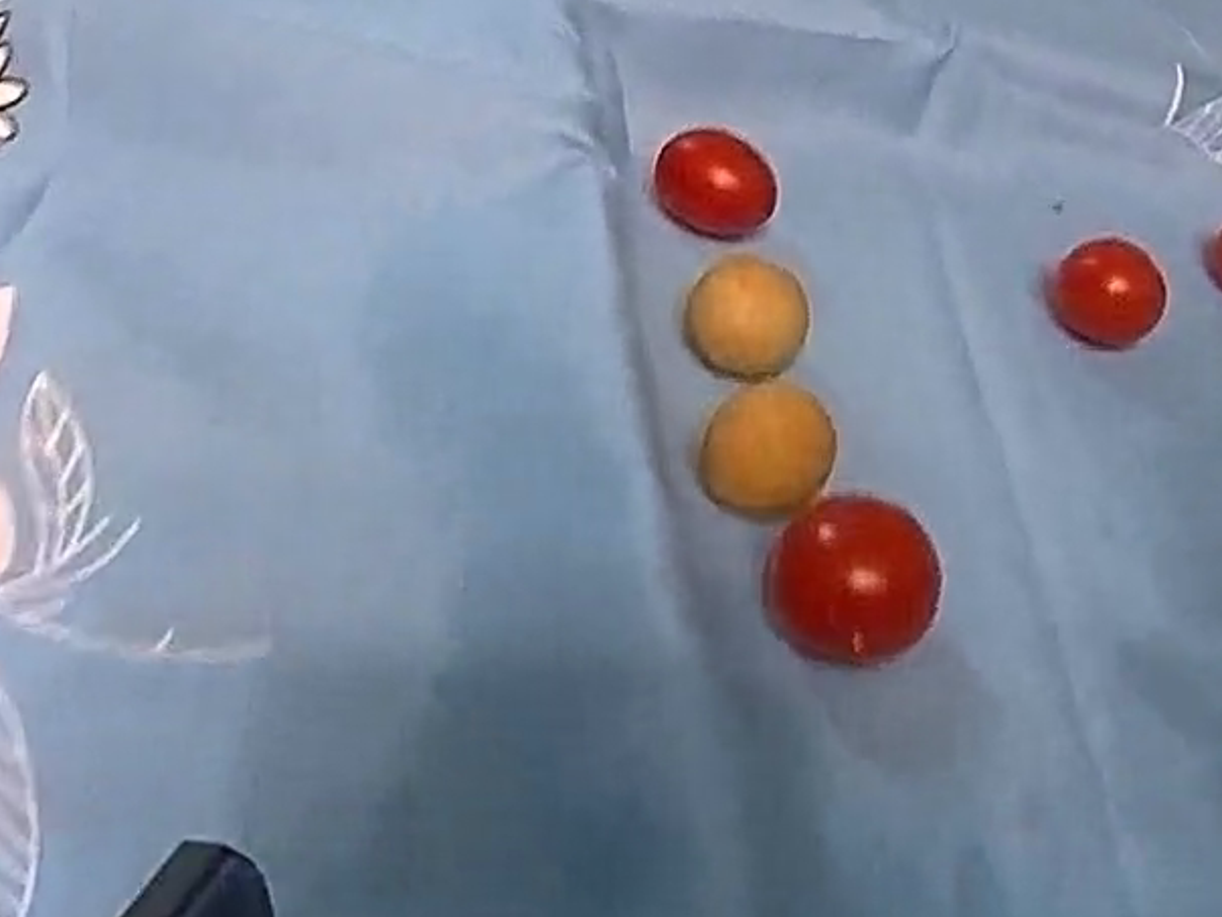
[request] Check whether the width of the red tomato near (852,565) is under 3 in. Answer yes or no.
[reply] yes
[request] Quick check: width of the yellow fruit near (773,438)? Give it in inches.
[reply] roughly 1.0 in
